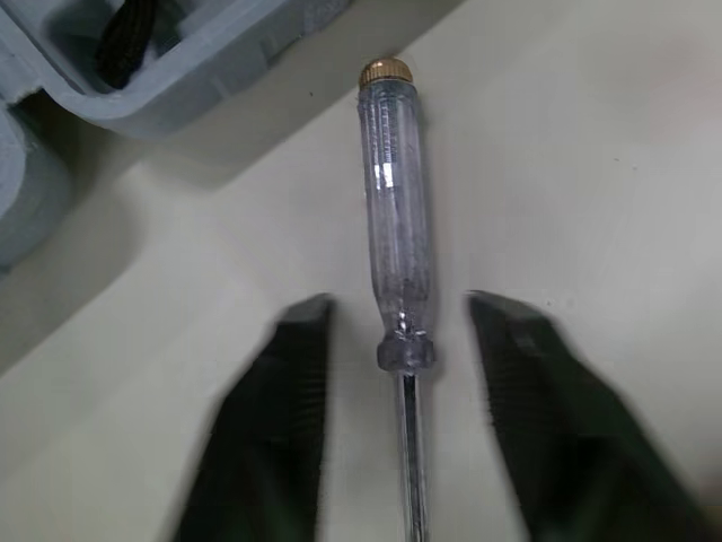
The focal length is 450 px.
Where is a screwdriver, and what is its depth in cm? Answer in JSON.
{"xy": [399, 239], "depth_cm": 9.4}
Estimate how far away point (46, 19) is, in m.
0.094
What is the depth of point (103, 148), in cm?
10.2
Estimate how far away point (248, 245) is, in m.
0.102
